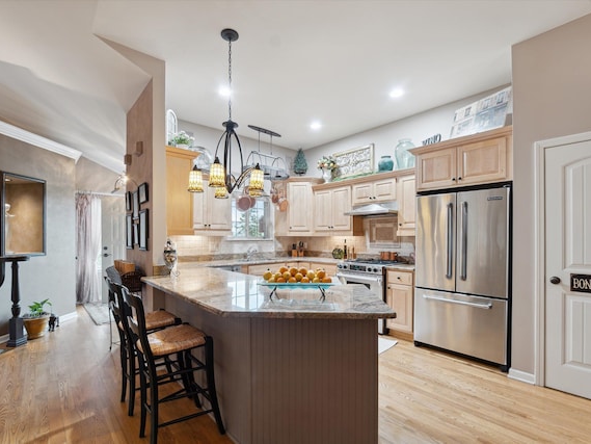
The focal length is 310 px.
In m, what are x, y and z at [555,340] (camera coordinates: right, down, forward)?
(2.23, 1.01, 2.64)

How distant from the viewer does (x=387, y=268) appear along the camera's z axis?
4068 millimetres

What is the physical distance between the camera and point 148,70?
2955 millimetres

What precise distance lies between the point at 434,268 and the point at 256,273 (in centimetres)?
263

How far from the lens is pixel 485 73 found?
3.32 m

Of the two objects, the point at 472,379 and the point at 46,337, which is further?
the point at 46,337

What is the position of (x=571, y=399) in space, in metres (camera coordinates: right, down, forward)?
(2.23, 1.43, 2.48)

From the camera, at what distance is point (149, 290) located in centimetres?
320

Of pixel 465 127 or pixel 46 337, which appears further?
pixel 46 337

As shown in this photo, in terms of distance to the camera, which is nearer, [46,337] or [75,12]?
[75,12]

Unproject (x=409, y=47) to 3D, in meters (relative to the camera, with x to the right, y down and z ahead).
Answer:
(1.05, -1.61, 2.84)

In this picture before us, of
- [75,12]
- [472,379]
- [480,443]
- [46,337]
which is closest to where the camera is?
[480,443]

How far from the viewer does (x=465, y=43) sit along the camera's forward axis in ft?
9.10

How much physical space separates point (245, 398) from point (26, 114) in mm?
4923

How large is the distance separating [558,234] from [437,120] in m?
2.19

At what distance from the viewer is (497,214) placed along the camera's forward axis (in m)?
3.02

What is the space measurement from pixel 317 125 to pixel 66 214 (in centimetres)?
441

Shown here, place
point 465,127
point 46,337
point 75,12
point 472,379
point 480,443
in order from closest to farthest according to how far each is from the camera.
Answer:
point 480,443 < point 75,12 < point 472,379 < point 465,127 < point 46,337

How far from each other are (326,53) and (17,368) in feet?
14.5

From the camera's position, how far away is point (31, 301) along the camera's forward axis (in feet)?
15.0

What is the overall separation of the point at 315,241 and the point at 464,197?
3.05 metres

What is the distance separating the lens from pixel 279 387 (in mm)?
1774

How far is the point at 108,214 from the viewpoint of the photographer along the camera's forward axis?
6.77 meters
